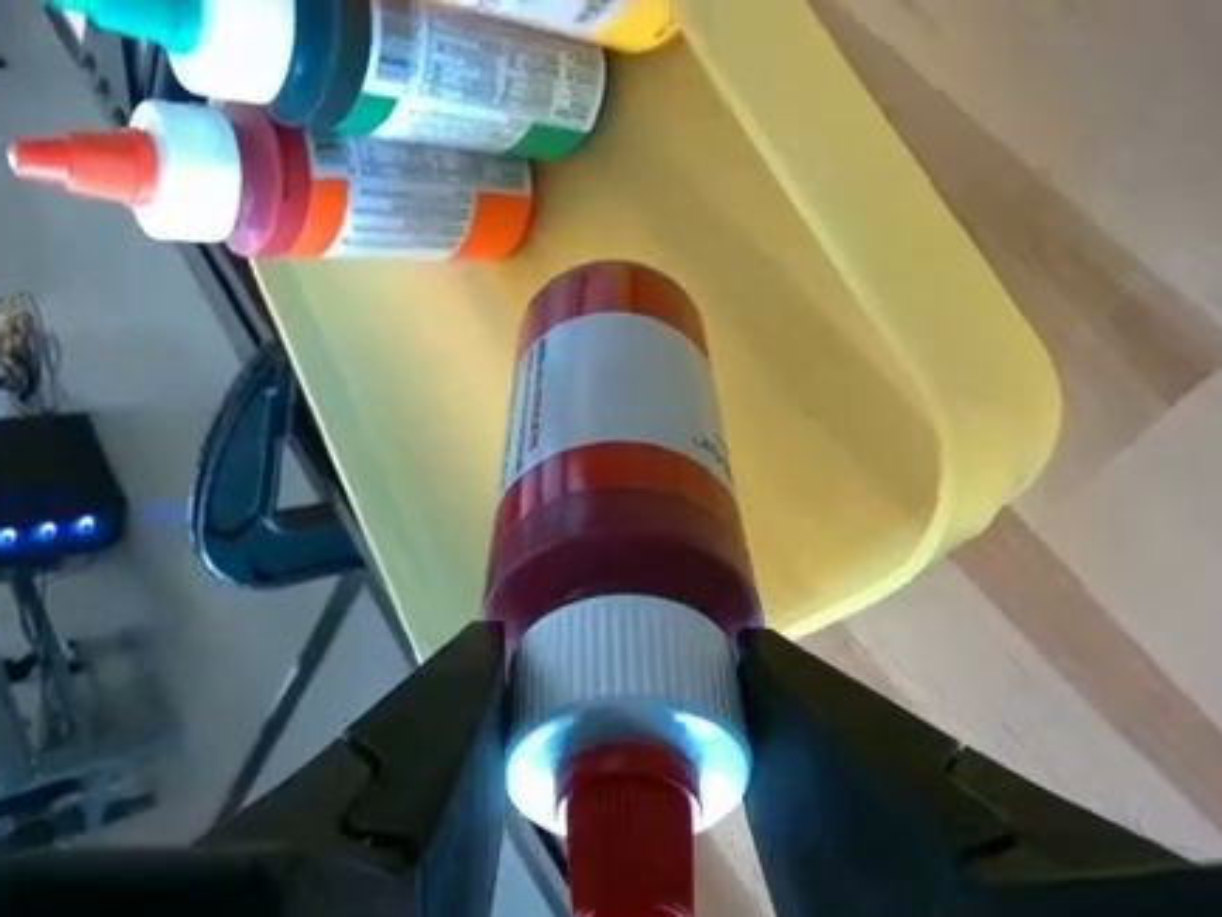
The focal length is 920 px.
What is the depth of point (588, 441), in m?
0.122
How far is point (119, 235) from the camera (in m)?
2.786
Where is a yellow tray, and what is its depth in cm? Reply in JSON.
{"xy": [862, 455], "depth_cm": 18.6}
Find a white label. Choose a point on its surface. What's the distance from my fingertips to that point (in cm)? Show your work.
Where the fingertips would meet: at (640, 675), depth ~ 11.0 cm
White label: at (616, 376), depth ~ 13.3 cm
Ahead = object depth - fingertip depth = 13.3 - 11.0 = 2.3 cm
Right of the fingertips ~ -0.1 cm
Down from the fingertips ~ -3.9 cm
Straight-line distance = sqrt(ahead**2 + right**2 + down**2) = sqrt(2.3**2 + (-0.1)**2 + (-3.9)**2) = 4.5 cm
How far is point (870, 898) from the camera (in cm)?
7.1
